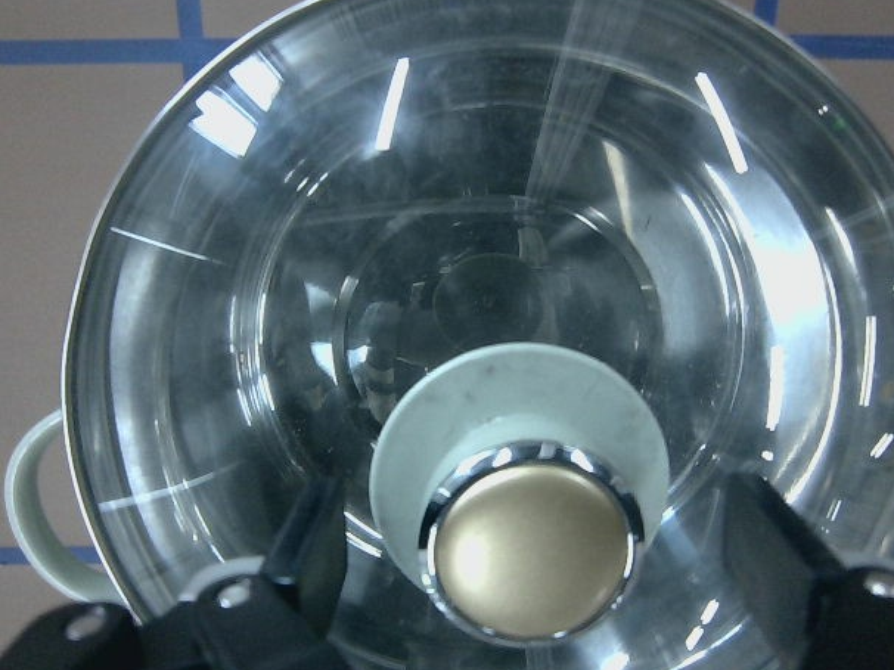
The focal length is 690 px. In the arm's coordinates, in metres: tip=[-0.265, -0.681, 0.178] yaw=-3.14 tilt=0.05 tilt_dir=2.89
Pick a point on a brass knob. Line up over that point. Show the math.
Brass knob: at (540, 549)
Where the gripper would land: (533, 501)
Gap right in the picture ≈ 0.000 m
Gap up in the picture ≈ 0.001 m
Picture right, in the arm's axes = (cos(yaw), sin(yaw)) = (cos(-3.14), sin(-3.14)) = (-1.000, -0.002)
Picture up, in the arm's axes = (-sin(yaw), cos(yaw)) = (0.002, -1.000)
Move = gap right × picture right + gap up × picture up = 0.000 × (-1.000, -0.002) + 0.001 × (0.002, -1.000) = (0.000, -0.001) m
Target = tip + move = (-0.265, -0.681) + (0.000, -0.001) = (-0.265, -0.682) m
Length of the move = √(0.000² + (-0.001)²) = 0.001 m
Lined up already (within 0.02 m)? 0.001 < 0.02, so yes
